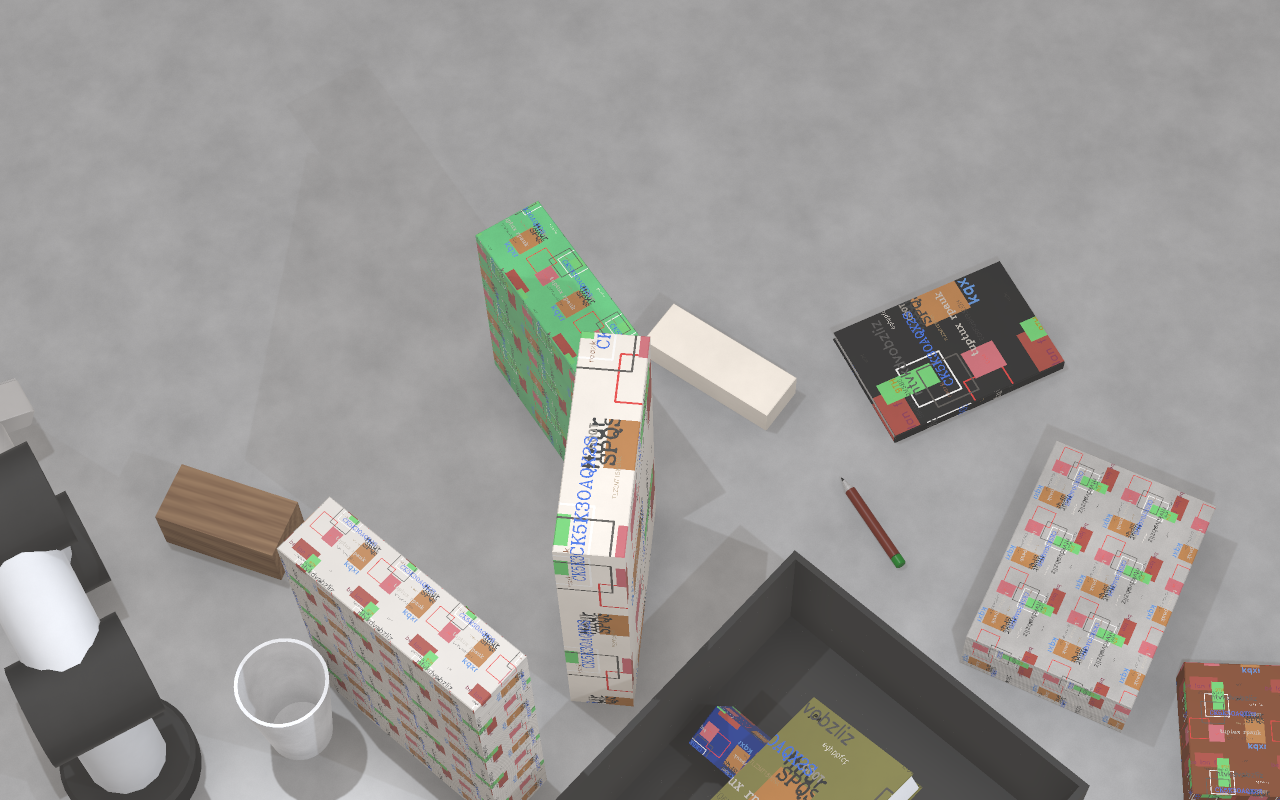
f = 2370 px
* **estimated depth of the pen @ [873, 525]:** 2.06m.
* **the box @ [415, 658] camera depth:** 1.73m.
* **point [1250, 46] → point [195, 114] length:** 1.03m.
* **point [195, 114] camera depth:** 2.30m.
